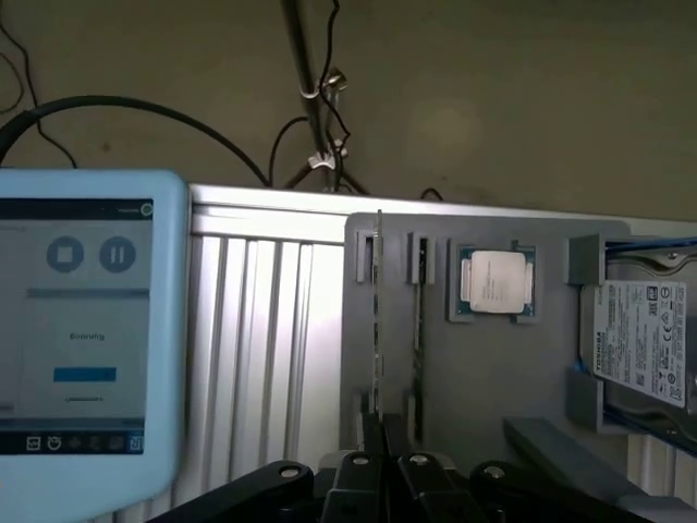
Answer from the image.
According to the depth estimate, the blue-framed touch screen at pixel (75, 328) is 275 mm from the camera.
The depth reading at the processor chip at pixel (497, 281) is 291 mm.
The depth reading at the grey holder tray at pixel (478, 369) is 303 mm.
